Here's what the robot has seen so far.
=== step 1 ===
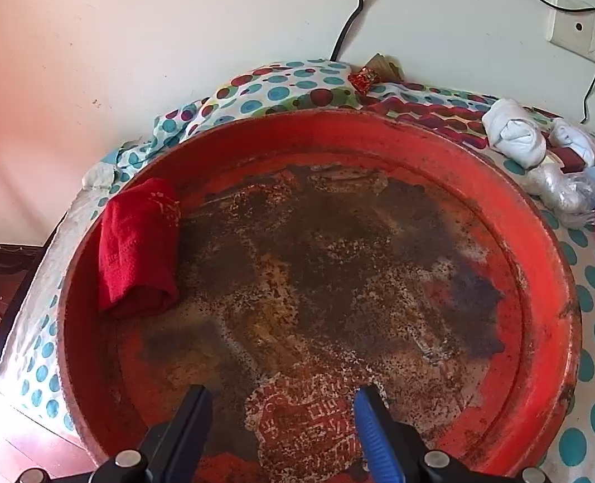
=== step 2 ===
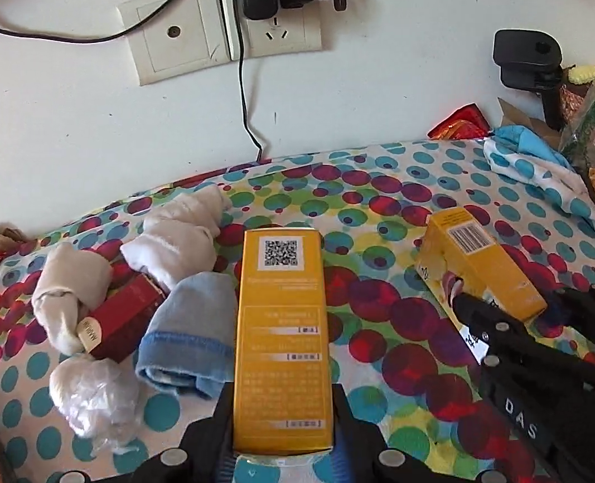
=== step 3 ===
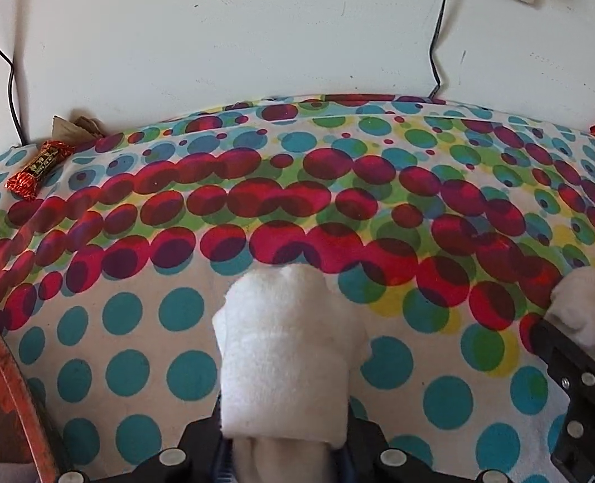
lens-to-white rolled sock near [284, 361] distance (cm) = 8.4
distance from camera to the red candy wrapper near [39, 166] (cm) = 22.5
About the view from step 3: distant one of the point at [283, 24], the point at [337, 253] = point at [283, 24]
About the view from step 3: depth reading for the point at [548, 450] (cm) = 10.4
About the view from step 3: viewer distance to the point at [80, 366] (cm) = 14.0
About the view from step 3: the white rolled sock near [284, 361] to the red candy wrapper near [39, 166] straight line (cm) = 27.4
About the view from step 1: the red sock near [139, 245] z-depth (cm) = 17.9
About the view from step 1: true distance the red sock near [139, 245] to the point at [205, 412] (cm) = 11.7
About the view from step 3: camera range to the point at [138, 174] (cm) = 22.4
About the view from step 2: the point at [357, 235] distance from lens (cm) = 26.1
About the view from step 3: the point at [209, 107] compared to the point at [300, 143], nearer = point at [300, 143]
